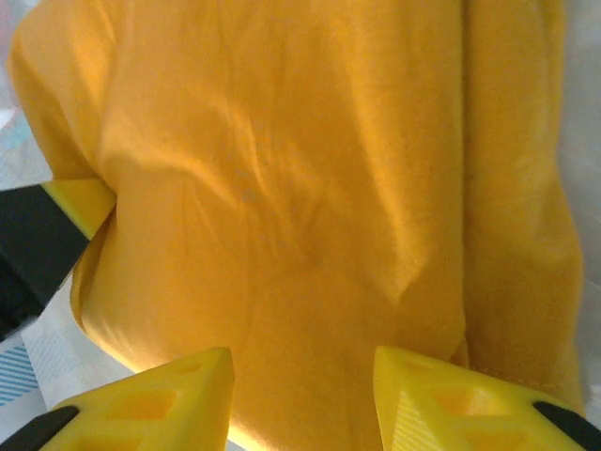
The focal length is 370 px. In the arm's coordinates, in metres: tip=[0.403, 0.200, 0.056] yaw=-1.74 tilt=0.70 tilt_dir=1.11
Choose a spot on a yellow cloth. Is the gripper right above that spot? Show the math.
Yellow cloth: pixel (331, 169)
Where the gripper would land: (352, 325)
Error right in the image ≈ -0.013 m
Error up in the image ≈ 0.045 m
Image right, in the arm's axes = (cos(yaw), sin(yaw)) = (cos(-1.74), sin(-1.74)) = (-0.168, -0.986)
Image up, in the arm's axes = (-sin(yaw), cos(yaw)) = (0.986, -0.168)
Move = error right × image right + error up × image up = -0.013 × (-0.168, -0.986) + 0.045 × (0.986, -0.168) = (0.047, 0.005) m
Goal = tip + move = (0.403, 0.200) + (0.047, 0.005) = (0.450, 0.205) m
Distance to move = √(0.047² + 0.005²) = 0.047 m
Lined up (within 0.02 m)? 0.047 ≥ 0.02, so no
